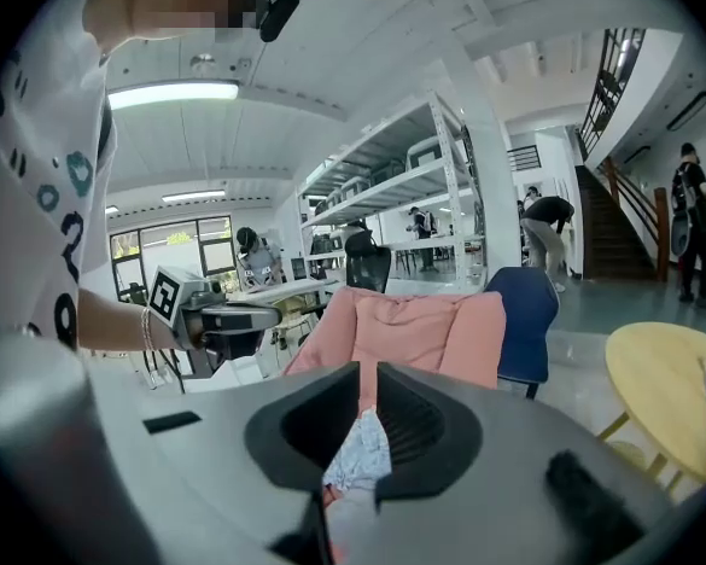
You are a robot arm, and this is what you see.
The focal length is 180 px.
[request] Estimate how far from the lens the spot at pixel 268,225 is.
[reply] The camera is separated from the spot at pixel 268,225 by 4.90 meters.
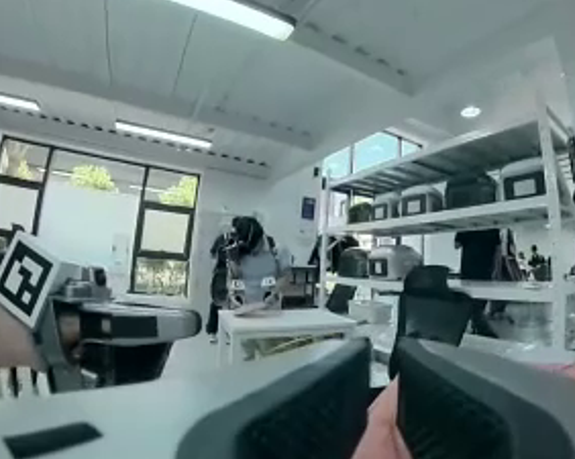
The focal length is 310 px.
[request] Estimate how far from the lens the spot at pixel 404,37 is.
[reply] The camera is separated from the spot at pixel 404,37 by 2.02 meters.
